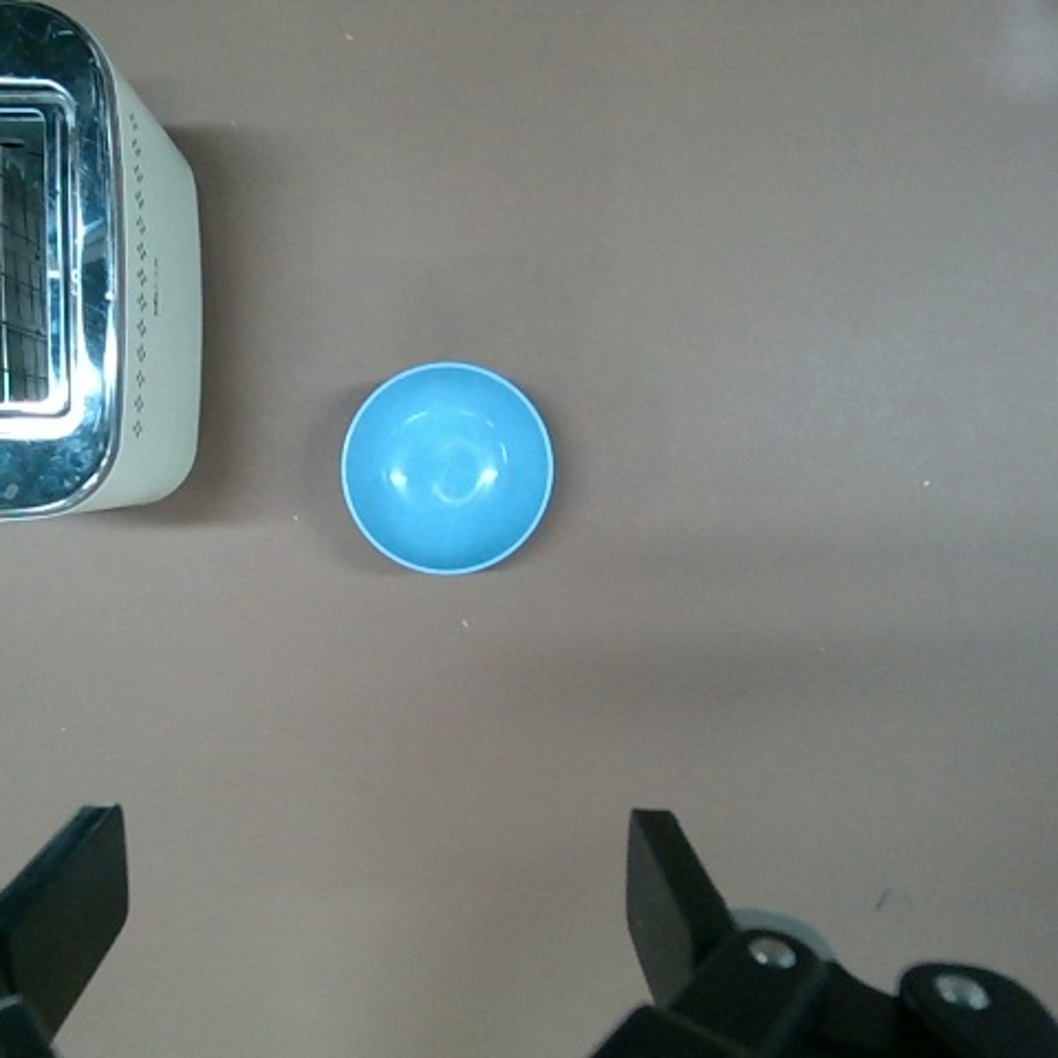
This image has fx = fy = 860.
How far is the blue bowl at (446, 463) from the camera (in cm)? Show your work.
True size ≈ 13.7 cm
Edges: (373, 393), (521, 542)
Size in the image = √((521 - 373)² + (542 - 393)²) = 210 px
Depth = focal length × true size / size in the image = 860 × 13.7 / 210 = 56.1 cm
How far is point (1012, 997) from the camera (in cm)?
9.4
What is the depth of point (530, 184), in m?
0.582
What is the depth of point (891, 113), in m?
0.580
